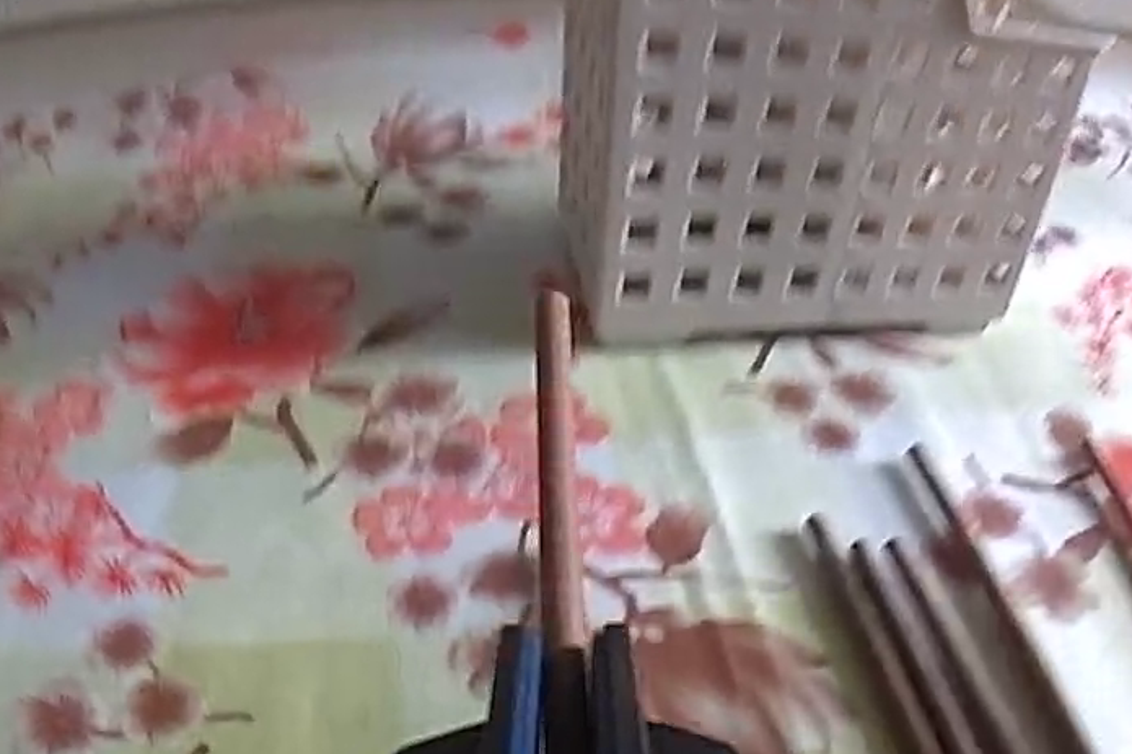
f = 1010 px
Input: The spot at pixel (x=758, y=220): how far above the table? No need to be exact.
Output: 43 millimetres
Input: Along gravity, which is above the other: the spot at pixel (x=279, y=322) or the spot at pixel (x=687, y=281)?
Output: the spot at pixel (x=687, y=281)
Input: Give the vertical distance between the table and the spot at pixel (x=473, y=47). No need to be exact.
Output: 23 millimetres
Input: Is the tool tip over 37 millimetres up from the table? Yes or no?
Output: yes
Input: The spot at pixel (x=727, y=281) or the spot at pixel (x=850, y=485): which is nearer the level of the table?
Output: the spot at pixel (x=850, y=485)
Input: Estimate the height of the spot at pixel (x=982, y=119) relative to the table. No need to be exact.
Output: 80 millimetres
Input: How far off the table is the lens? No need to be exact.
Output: 184 millimetres
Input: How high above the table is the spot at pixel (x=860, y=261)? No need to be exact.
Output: 31 millimetres
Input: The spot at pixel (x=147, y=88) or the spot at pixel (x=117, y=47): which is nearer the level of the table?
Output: the spot at pixel (x=147, y=88)
